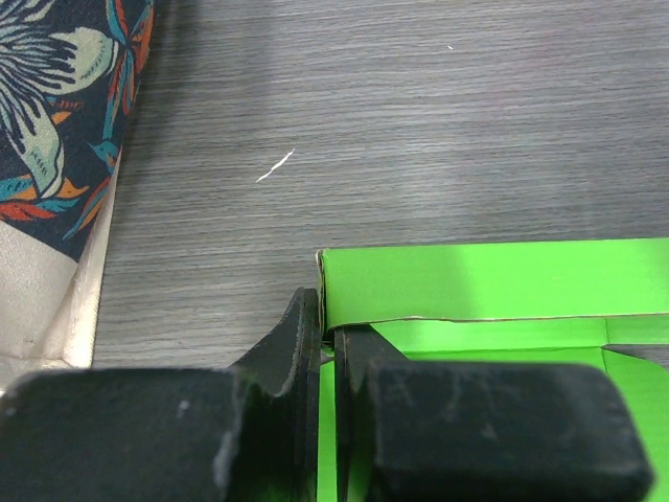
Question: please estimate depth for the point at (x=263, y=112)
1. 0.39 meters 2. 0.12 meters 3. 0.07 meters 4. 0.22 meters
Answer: 4

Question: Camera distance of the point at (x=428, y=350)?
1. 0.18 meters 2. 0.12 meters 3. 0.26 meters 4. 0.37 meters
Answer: 1

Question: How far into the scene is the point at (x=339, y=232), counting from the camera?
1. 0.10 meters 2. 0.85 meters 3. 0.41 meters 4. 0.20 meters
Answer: 4

